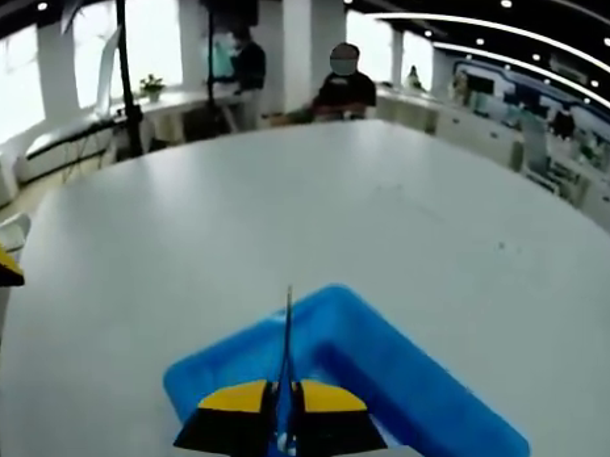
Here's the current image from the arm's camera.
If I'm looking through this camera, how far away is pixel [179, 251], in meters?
0.283
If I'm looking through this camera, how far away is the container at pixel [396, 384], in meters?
0.139
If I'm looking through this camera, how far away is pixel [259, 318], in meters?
0.215
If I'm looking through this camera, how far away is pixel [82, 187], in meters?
0.445
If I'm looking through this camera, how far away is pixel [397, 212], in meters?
0.385
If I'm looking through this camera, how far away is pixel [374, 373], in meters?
0.151
